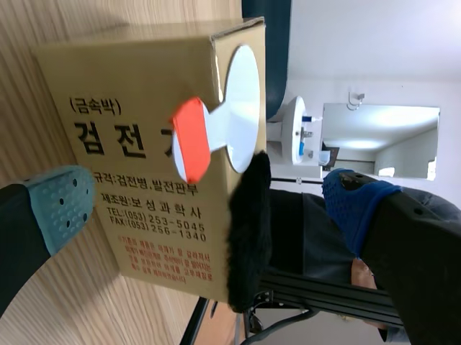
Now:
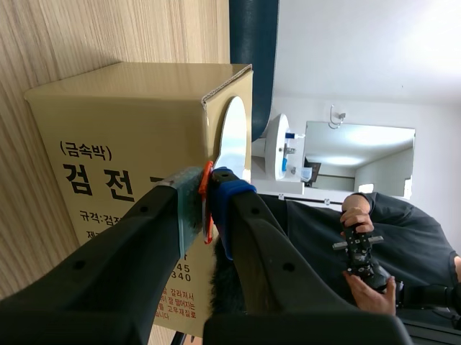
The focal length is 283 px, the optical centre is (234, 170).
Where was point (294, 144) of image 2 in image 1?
[312, 128]
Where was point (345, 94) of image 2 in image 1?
[364, 74]
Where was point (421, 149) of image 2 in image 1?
[446, 129]
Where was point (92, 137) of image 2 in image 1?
[101, 90]
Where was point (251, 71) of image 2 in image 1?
[263, 25]
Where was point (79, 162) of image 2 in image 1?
[89, 119]
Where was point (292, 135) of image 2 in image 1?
[309, 118]
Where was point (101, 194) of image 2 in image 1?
[113, 152]
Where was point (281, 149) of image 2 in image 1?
[298, 133]
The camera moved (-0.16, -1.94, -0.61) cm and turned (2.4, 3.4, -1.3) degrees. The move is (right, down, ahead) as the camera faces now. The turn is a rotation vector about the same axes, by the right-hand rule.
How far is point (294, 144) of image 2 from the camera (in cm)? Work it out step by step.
In image 1: (312, 128)
Lens distortion: small
With the camera's turn undone = (312, 128) rotated by (-2.4, -3.4, 1.3) degrees = (295, 142)
Parallax in y = 142 - 144 = -2 px, too small to triangulate
Depth: about 262.4 cm
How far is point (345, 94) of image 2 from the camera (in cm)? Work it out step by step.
In image 1: (364, 74)
Lens distortion: small
With the camera's turn undone = (364, 74) rotated by (-2.4, -3.4, 1.3) degrees = (345, 92)
Parallax in y = 92 - 94 = -2 px, too small to triangulate
Depth: about 242.4 cm
